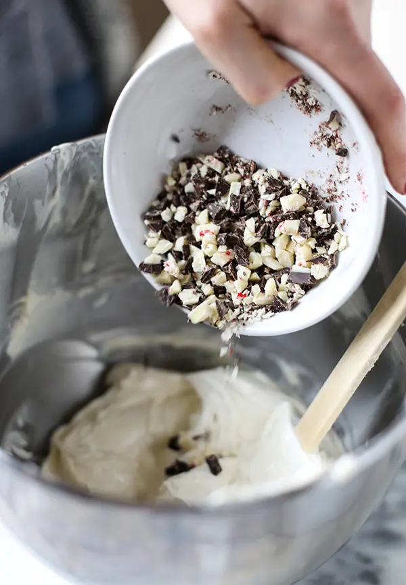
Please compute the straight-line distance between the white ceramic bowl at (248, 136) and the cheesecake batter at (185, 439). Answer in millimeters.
168 millimeters
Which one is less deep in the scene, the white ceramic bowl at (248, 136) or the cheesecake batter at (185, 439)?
the white ceramic bowl
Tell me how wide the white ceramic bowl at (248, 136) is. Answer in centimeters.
13.0 centimeters
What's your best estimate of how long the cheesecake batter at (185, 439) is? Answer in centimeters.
14.8 centimeters
